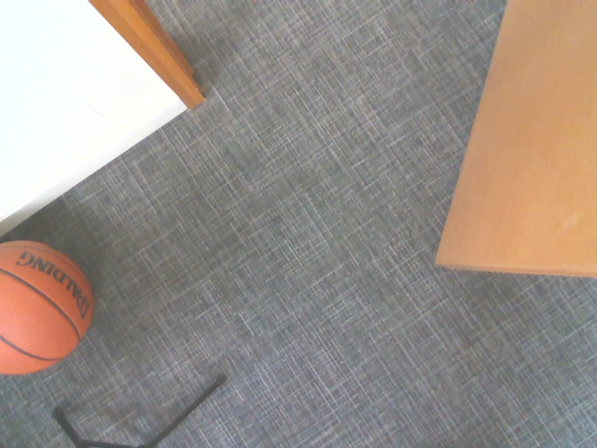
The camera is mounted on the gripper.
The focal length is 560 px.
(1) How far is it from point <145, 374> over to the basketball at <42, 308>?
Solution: roughly 241 mm
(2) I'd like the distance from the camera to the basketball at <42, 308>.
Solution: roughly 861 mm
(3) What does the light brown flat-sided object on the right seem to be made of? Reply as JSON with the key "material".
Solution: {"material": "wood"}
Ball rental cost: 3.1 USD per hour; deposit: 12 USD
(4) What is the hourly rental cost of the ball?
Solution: 3.1 USD per hour
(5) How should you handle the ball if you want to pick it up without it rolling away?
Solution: Grip it gently from opposite sides
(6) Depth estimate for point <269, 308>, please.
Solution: roughly 1017 mm
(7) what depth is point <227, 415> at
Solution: roughly 1008 mm
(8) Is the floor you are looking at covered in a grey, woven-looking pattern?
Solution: Yes, it is
